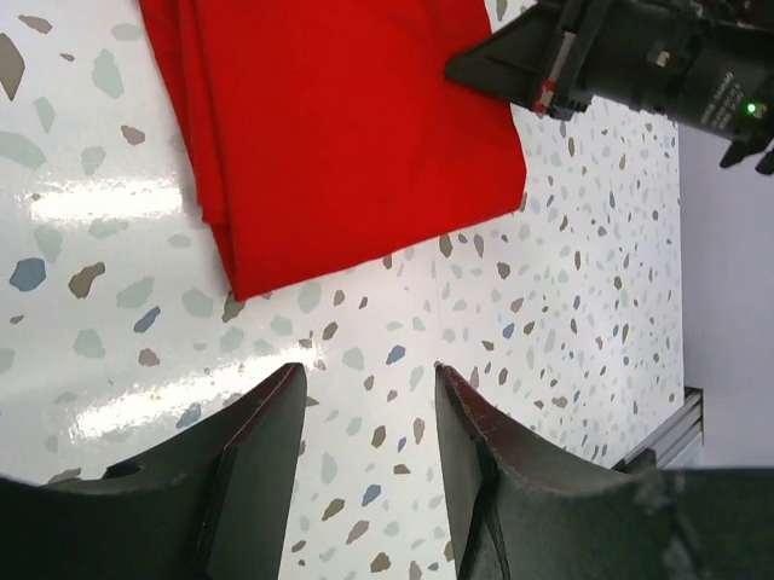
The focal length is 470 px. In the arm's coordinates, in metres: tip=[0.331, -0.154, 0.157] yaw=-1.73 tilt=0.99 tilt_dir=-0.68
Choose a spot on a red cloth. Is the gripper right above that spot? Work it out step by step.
Red cloth: at (336, 151)
Going straight down, the gripper lands at: (215, 330)
Error right in the picture ≈ 0.070 m
Error up in the picture ≈ 0.108 m
Picture right, in the arm's axes = (cos(yaw), sin(yaw)) = (cos(-1.73), sin(-1.73)) = (-0.159, -0.987)
Picture up, in the arm's axes = (-sin(yaw), cos(yaw)) = (0.987, -0.159)
Move = error right × picture right + error up × picture up = 0.070 × (-0.159, -0.987) + 0.108 × (0.987, -0.159) = (0.095, -0.086) m
Goal = tip + move = (0.331, -0.154) + (0.095, -0.086) = (0.426, -0.240) m
Length of the move = √(0.095² + (-0.086)²) = 0.128 m
Lined up (within 0.02 m)? 0.128 ≥ 0.02, so no
